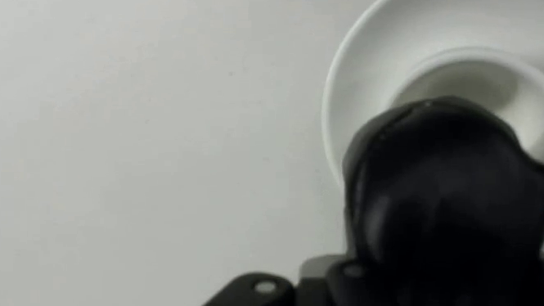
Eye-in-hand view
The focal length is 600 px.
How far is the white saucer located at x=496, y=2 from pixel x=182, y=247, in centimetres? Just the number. 18.7
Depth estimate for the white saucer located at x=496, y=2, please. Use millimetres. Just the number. 211
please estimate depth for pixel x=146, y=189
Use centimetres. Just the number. 30.1
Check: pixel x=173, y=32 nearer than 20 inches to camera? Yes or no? yes
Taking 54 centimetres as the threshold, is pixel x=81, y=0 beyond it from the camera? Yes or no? no
